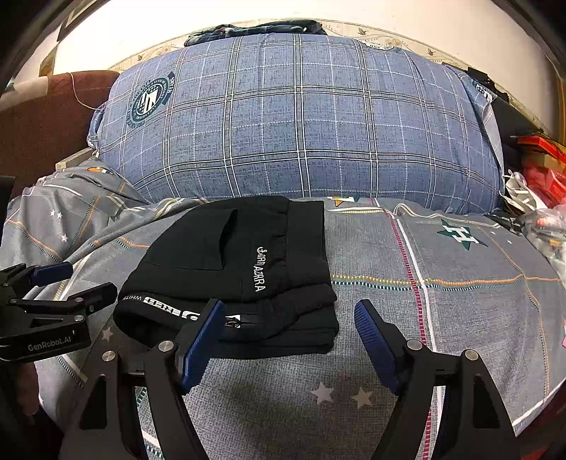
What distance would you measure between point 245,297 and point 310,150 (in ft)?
1.19

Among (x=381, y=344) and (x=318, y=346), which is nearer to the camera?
(x=381, y=344)

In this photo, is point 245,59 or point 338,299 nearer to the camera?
point 338,299

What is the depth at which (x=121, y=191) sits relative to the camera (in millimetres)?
412

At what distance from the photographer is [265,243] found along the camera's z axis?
21.5cm

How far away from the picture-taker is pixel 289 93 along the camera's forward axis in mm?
393

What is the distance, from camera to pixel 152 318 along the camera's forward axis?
0.13 meters

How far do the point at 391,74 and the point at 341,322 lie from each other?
1.826 ft

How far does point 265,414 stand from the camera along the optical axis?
0.381ft

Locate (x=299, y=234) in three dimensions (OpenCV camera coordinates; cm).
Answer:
(1.1, -0.9, 21.6)

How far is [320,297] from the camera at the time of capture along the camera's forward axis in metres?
0.17

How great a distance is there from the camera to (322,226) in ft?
0.74

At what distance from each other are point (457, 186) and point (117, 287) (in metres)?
0.71

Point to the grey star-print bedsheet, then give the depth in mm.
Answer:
(460, 311), 169 mm

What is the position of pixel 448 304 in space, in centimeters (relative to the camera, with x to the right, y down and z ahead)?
(16.9, 6.5, 17.8)

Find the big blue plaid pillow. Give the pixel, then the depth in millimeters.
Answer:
[301, 120], 407 millimeters

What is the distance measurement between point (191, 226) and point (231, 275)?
0.270 ft

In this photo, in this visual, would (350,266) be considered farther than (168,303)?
Yes

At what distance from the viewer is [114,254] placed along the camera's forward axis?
25.8 cm
